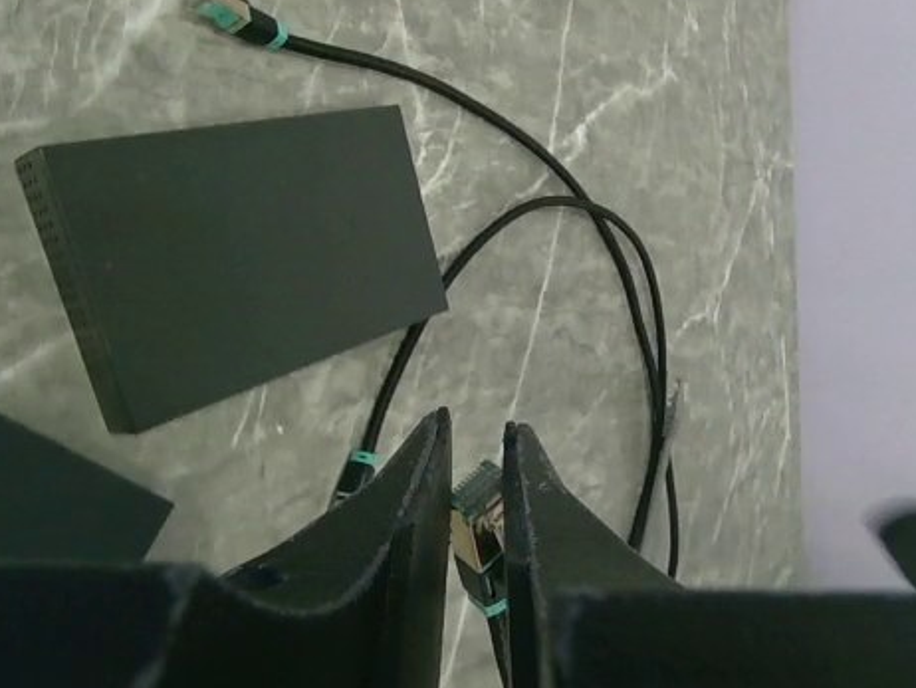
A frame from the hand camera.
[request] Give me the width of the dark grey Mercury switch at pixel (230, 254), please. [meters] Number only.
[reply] 0.097
